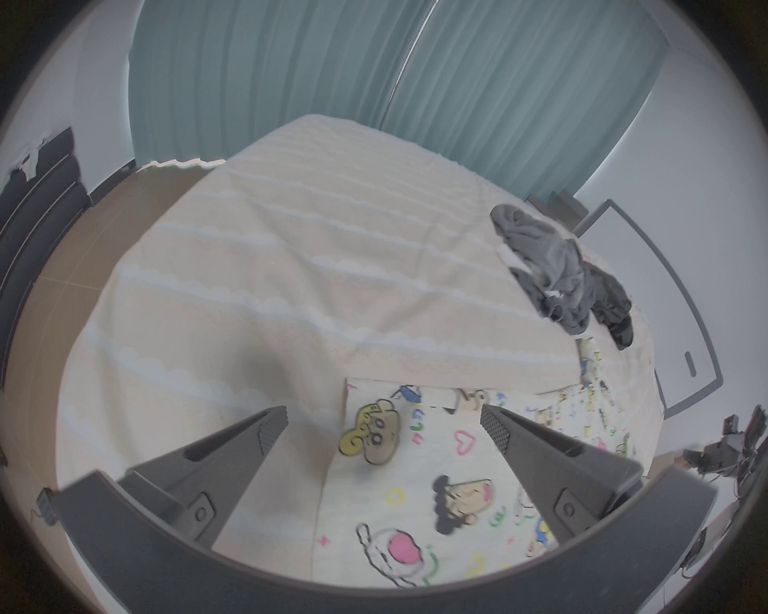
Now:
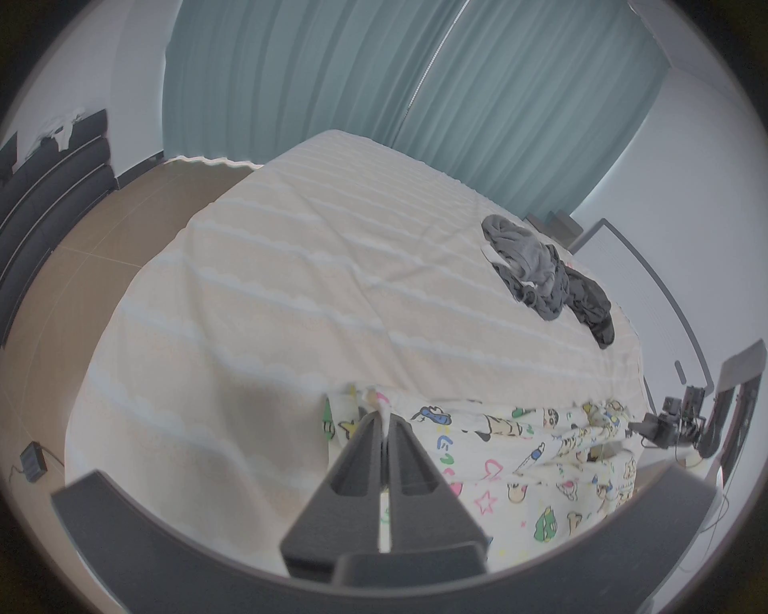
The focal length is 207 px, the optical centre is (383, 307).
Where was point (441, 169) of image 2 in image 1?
[435, 151]
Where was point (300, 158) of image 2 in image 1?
[264, 152]
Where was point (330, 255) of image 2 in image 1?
[291, 303]
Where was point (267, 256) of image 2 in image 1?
[199, 318]
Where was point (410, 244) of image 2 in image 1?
[409, 260]
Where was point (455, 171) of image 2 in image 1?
[449, 152]
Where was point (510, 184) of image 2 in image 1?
[510, 164]
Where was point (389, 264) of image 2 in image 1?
[382, 301]
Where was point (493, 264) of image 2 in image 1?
[511, 270]
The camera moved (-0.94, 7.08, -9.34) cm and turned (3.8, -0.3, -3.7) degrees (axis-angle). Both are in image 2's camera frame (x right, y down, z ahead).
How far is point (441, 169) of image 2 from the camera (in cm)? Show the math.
In image 1: (435, 151)
Lens distortion: too large to triangulate
Depth by eye ≈ 122.1 cm
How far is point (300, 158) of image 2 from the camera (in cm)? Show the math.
In image 1: (264, 152)
Lens distortion: too large to triangulate
Depth by eye ≈ 45.7 cm
